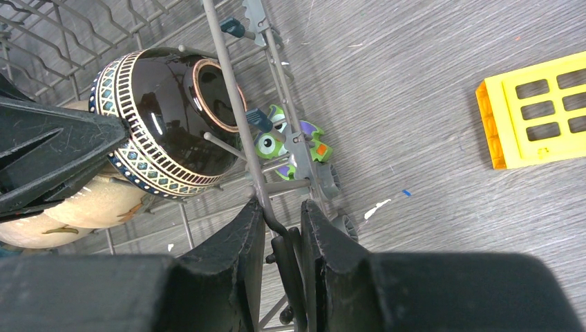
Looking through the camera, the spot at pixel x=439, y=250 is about 0.240 metres away.
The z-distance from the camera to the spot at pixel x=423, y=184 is 0.245 metres.
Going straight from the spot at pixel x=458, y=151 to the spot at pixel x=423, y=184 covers 0.037 metres.
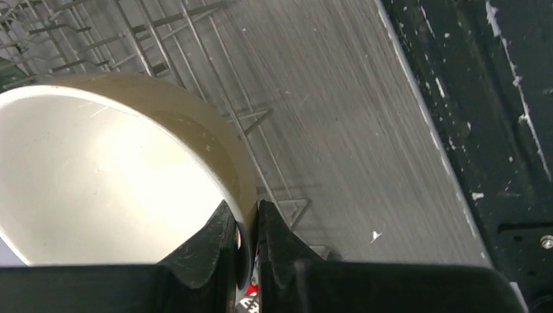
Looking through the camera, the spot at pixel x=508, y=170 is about 0.310 metres away.
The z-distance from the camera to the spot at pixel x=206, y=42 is 0.396 metres.
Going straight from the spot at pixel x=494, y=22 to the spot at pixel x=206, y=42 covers 0.270 metres.
